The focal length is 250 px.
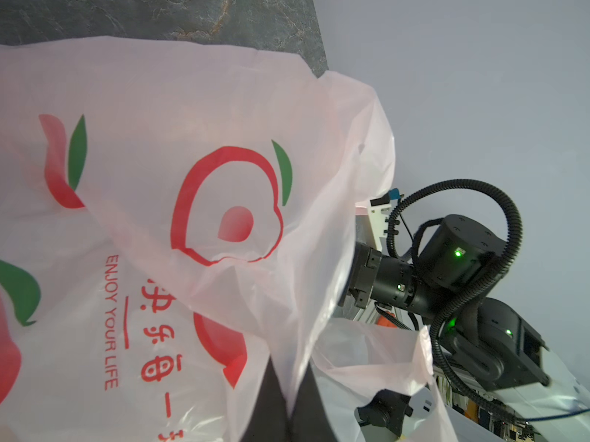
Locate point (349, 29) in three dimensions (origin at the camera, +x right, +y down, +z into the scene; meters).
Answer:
(0.106, -0.358, 0.496)

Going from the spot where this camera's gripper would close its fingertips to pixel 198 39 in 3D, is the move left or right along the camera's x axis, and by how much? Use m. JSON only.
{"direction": "left", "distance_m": 0.120}

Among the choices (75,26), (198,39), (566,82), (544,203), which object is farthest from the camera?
(544,203)

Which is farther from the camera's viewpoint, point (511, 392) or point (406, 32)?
point (406, 32)

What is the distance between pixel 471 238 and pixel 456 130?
1.190ft

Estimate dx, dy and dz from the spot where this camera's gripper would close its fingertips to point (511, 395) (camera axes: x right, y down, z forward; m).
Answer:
(0.200, 0.099, 0.142)

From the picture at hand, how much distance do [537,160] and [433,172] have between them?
0.156 m

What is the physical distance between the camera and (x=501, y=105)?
447 mm

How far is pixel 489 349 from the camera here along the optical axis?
9.00 inches

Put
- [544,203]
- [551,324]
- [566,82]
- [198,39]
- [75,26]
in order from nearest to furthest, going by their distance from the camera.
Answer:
[75,26], [198,39], [566,82], [544,203], [551,324]

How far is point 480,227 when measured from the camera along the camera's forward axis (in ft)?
0.765

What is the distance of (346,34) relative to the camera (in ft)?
1.648

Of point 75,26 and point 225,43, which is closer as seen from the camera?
point 75,26

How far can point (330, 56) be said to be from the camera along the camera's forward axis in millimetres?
534

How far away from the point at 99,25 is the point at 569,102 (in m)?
0.639

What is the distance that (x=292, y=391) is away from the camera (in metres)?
0.070

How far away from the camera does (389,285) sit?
10.52 inches

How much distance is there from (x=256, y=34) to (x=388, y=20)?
10.05 inches

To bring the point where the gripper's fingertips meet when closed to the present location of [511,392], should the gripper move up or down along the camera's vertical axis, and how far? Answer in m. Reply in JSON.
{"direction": "down", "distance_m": 0.094}

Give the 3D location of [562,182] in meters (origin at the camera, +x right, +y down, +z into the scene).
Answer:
(0.457, -0.063, 0.454)

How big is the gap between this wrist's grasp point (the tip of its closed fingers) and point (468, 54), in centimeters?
55.1

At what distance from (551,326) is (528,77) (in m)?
0.499

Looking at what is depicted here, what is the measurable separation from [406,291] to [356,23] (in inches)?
19.00

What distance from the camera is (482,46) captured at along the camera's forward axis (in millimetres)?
423

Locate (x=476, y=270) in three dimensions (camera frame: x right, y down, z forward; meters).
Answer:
(0.156, 0.040, 0.226)

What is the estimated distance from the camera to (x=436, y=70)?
1.535ft
